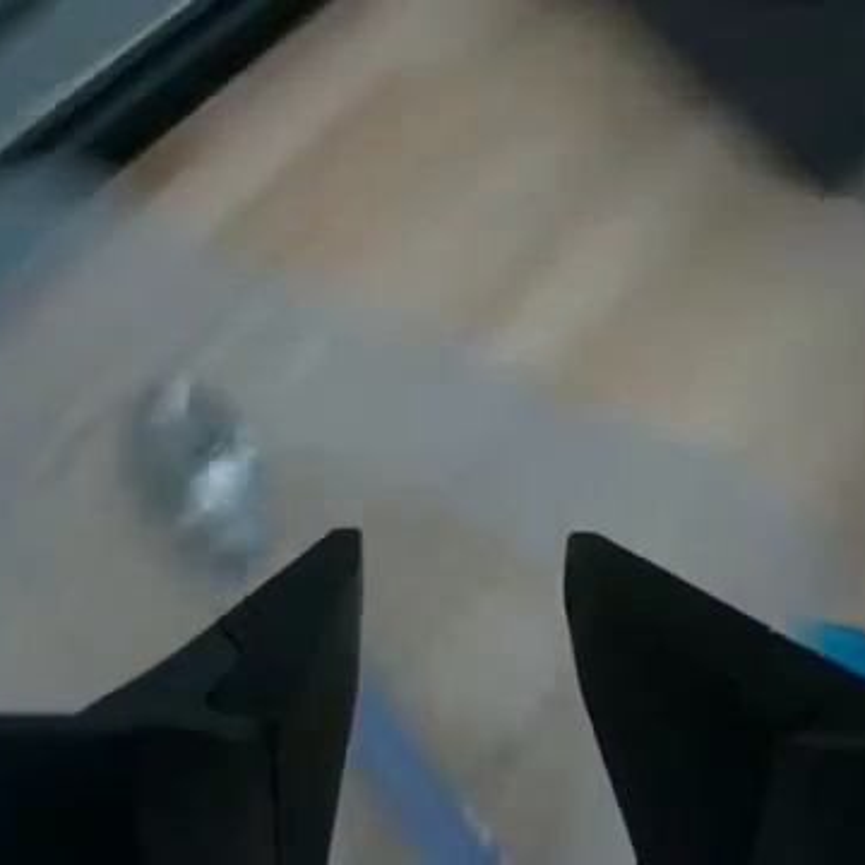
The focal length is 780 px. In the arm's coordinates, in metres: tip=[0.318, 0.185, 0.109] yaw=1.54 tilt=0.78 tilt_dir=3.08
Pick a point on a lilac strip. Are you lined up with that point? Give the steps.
Lilac strip: pixel (414, 758)
Where the gripper would land, going straight down: (435, 678)
Offset right in the picture ~ -0.005 m
Offset up in the picture ~ -0.019 m
Picture right, in the arm's axes = (cos(yaw), sin(yaw)) = (cos(1.54), sin(1.54)) = (0.031, 1.000)
Picture up, in the arm's axes = (-sin(yaw), cos(yaw)) = (-1.000, 0.031)
Move = offset right * picture right + offset up * picture up = -0.005 * (0.031, 1.000) + (-0.019) * (-1.000, 0.031) = (0.019, -0.006) m
Goal = tip + move = (0.318, 0.185) + (0.019, -0.006) = (0.337, 0.179) m
Length of the move = sqrt(0.019**2 + (-0.006)**2) = 0.01992 m
Lined up (within 0.02 m)? 0.01992 < 0.02, so yes
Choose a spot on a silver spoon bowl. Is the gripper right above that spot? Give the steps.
Silver spoon bowl: pixel (198, 469)
Where the gripper would land, going straight down: (435, 678)
Offset right in the picture ~ -0.066 m
Offset up in the picture ~ 0.055 m
Picture right, in the arm's axes = (cos(yaw), sin(yaw)) = (cos(1.54), sin(1.54)) = (0.031, 1.000)
Picture up, in the arm's axes = (-sin(yaw), cos(yaw)) = (-1.000, 0.031)
Move = offset right * picture right + offset up * picture up = -0.066 * (0.031, 1.000) + 0.055 * (-1.000, 0.031) = (-0.057, -0.064) m
Goal = tip + move = (0.318, 0.185) + (-0.057, -0.064) = (0.261, 0.121) m
Length of the move = sqrt((-0.057)**2 + (-0.064)**2) = 0.086 m
Lined up (within 0.02 m)? 0.086 >= 0.02, so no
